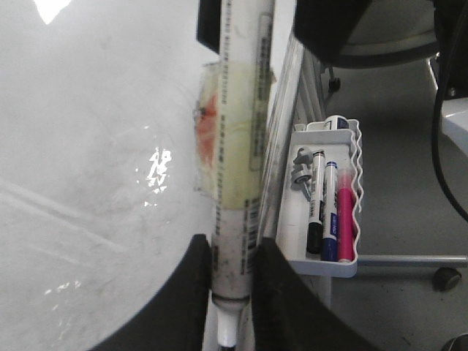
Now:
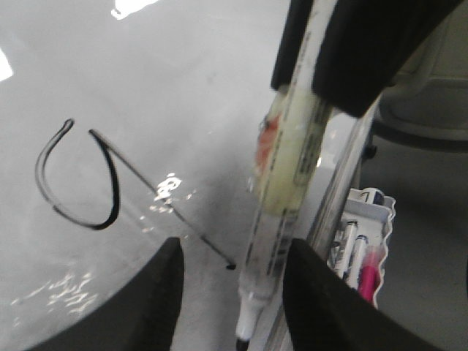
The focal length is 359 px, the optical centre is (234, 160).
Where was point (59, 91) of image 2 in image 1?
out of view
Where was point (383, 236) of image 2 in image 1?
[350, 157]
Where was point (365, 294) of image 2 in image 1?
[344, 215]
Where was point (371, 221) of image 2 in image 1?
[337, 146]
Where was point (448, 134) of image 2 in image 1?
[400, 44]
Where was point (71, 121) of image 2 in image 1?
out of view
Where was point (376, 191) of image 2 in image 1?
[338, 118]
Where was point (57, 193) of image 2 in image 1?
out of view
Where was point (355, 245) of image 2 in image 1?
[326, 173]
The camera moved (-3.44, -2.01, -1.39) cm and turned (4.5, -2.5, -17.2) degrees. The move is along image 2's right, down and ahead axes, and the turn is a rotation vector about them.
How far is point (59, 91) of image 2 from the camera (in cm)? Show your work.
Match in image 1: out of view, so can't triangulate
Depth ≈ 19.0 cm
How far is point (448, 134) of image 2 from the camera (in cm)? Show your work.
Match in image 1: (400, 44)
Lens distortion: small
Corrected for the turn = (400, 44) rotated by (-4.5, 2.5, 17.2) degrees = (439, 128)
Shift in x = 439 - 448 = -9 px, too small to triangulate
Depth ≈ 123.9 cm
